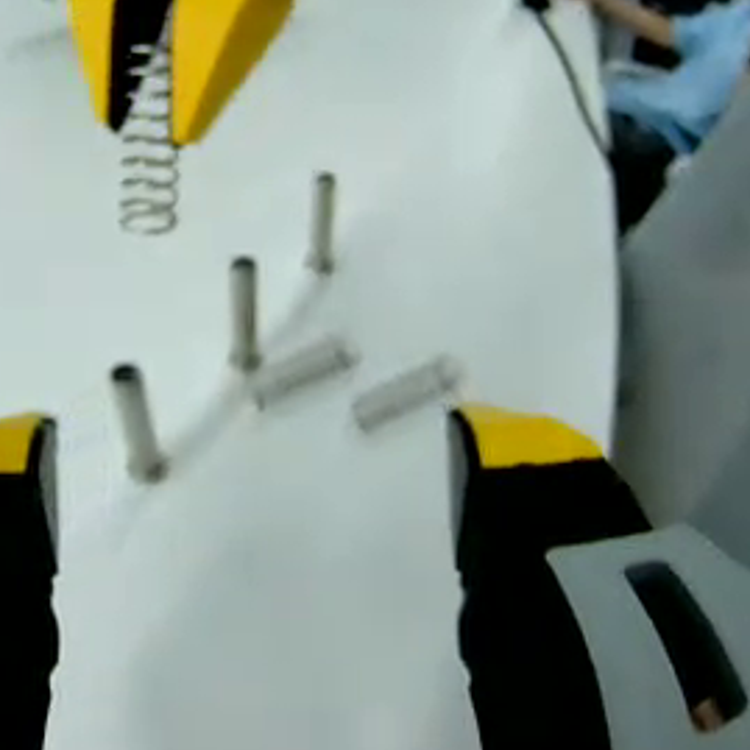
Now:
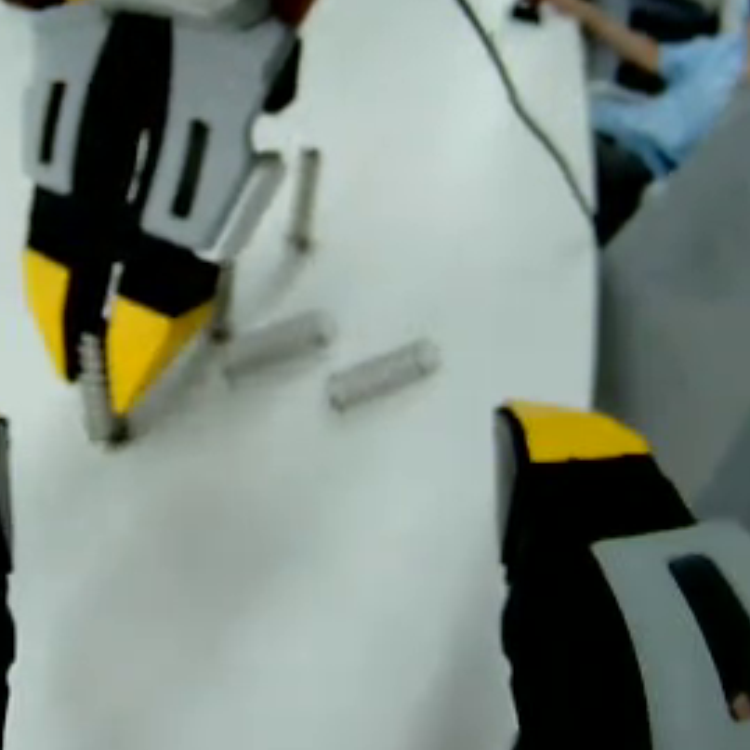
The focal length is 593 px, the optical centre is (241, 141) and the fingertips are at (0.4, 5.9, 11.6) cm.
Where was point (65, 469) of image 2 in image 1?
[107, 501]
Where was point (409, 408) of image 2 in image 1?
[433, 425]
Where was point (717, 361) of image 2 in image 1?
[733, 356]
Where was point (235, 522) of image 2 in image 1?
[270, 546]
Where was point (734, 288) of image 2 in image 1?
out of view
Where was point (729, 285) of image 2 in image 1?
[745, 279]
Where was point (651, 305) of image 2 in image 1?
[668, 298]
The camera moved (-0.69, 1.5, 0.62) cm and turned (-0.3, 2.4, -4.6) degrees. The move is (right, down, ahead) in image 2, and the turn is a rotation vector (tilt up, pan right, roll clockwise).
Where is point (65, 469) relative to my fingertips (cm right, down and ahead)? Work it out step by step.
Same point in image 1: (107, 501)
Lens distortion: too large to triangulate
Estimated depth ≈ 18.5 cm
Right of the camera ≈ -6.4 cm
Down from the camera ≈ 11.9 cm
Offset = (right, down, depth) - fingertips = (-6.4, 11.9, 18.5) - (0.4, 5.9, 11.6) = (-6.8, 6.0, 6.9) cm
Would the fingertips close on that exact spot? no
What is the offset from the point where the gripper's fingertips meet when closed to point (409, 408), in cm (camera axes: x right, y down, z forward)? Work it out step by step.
Same point in image 1: (433, 425)
Lens distortion: too large to triangulate
Estimated depth ≈ 22.4 cm
Right of the camera ≈ 7.0 cm
Down from the camera ≈ 11.2 cm
Offset = (right, down, depth) - fingertips = (7.0, 11.2, 22.4) - (0.4, 5.9, 11.6) = (6.6, 5.3, 10.8) cm
Would the fingertips close on that exact spot? no
